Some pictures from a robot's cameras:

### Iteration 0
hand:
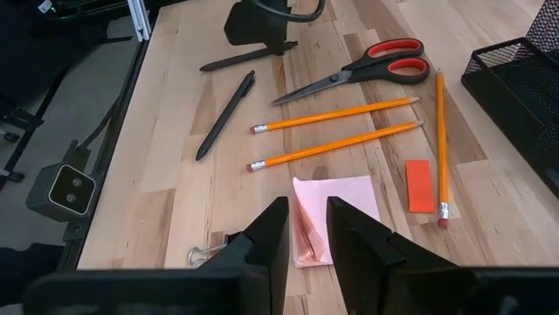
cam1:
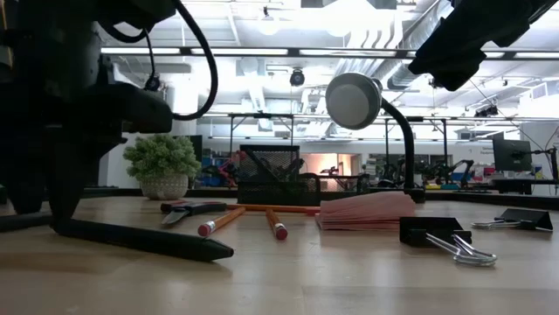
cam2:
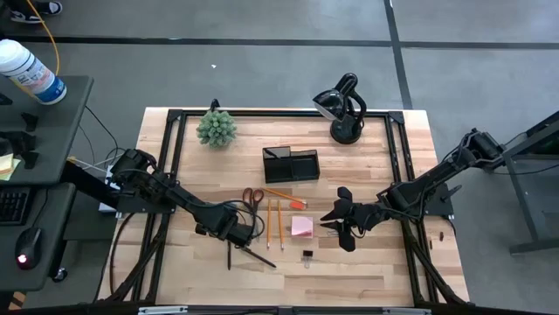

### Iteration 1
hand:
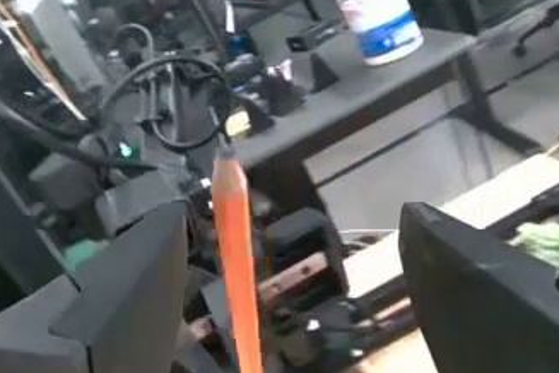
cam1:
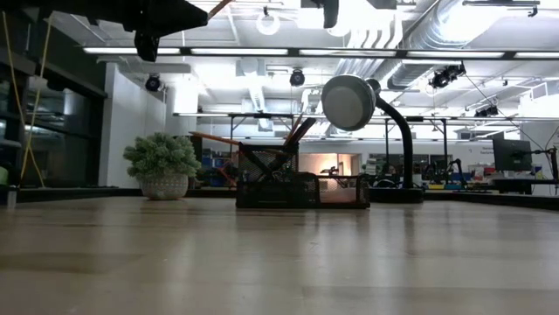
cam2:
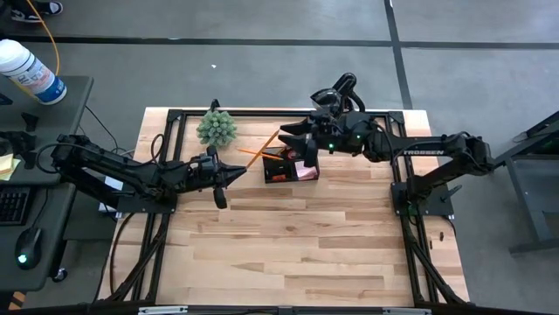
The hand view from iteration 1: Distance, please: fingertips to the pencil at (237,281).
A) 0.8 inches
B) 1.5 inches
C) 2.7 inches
B) 1.5 inches
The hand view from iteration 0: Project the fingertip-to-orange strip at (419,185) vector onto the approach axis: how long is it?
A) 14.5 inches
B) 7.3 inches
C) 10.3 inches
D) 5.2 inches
D) 5.2 inches
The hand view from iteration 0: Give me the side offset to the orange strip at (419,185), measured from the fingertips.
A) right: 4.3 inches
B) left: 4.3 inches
A) right: 4.3 inches
